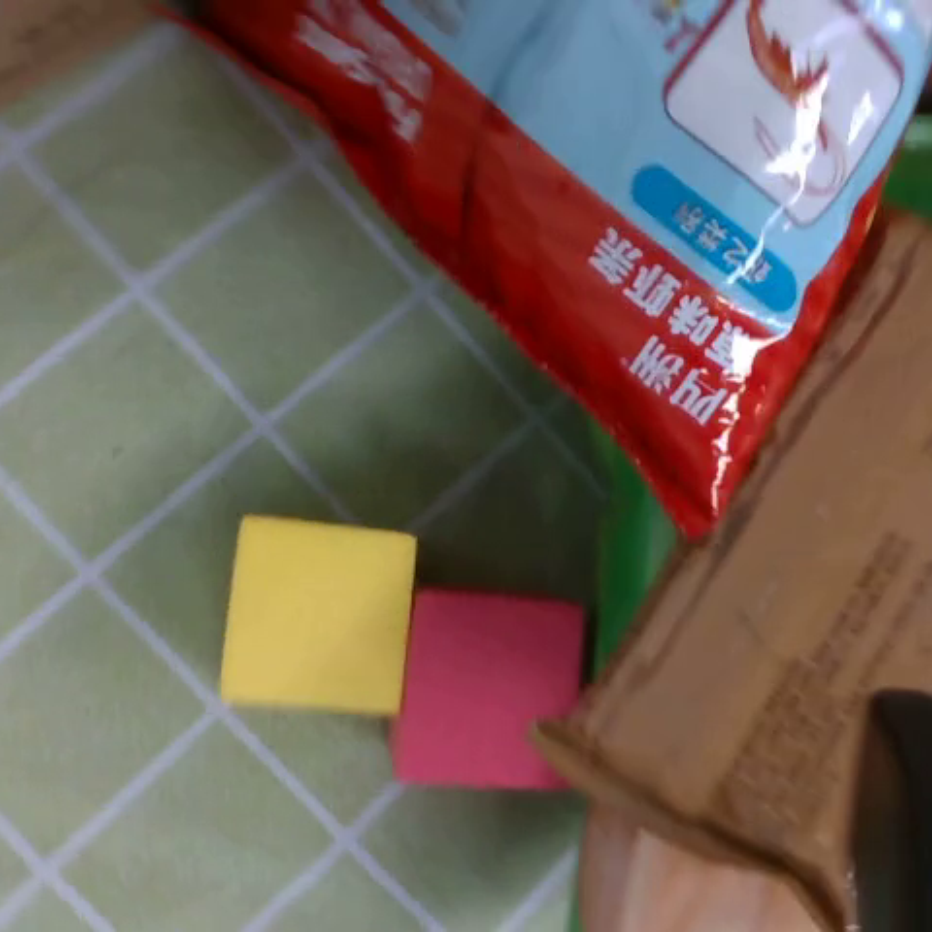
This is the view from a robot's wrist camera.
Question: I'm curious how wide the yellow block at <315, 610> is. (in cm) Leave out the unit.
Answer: 3.5

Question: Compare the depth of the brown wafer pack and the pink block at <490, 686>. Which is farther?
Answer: pink block

